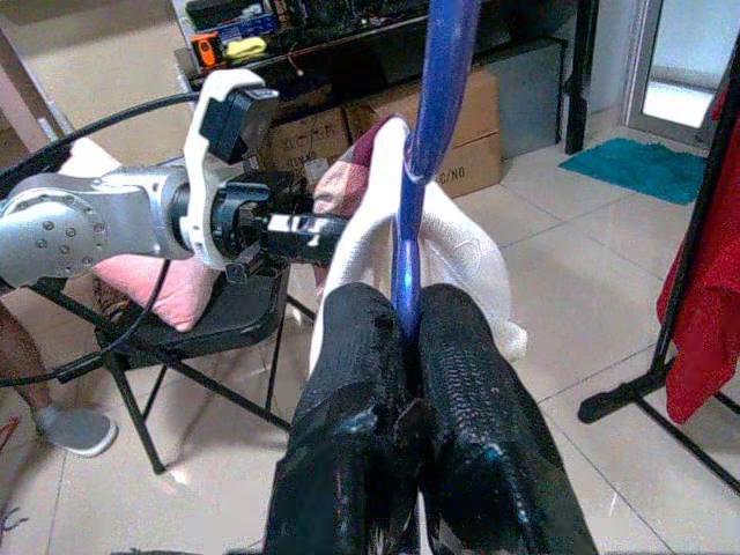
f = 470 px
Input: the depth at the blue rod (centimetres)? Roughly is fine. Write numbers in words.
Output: seven centimetres
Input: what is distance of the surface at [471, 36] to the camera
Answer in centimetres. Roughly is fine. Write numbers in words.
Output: six centimetres
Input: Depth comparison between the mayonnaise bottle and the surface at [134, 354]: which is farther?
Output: no mayonnaise bottle visible
